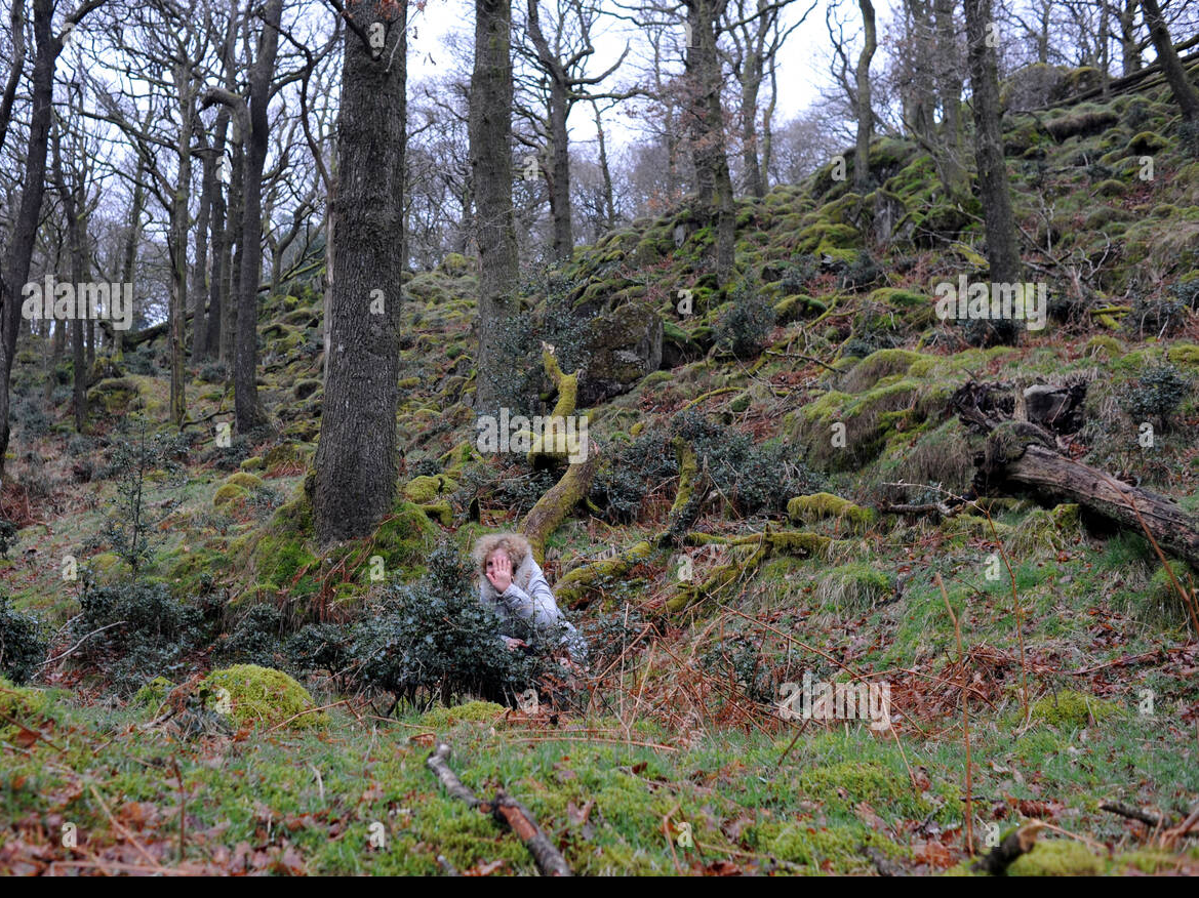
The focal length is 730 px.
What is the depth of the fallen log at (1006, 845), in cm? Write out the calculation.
Edges: (983, 874), (1040, 823)
True size ≈ 20.2 cm
Size in pixels = √((1040 − 983)² + (874 − 823)²) = 76 px
Distance = focal length × true size ÷ size in pixels = 730 × 20.2 ÷ 76 = 194.0 cm
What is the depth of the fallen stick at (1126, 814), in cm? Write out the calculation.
Edges: (1100, 802), (1159, 823)
True size ≈ 19.8 cm
Size in pixels = √((1159 − 1100)² + (823 − 802)²) = 63 px
Distance = focal length × true size ÷ size in pixels = 730 × 19.8 ÷ 63 = 229.4 cm
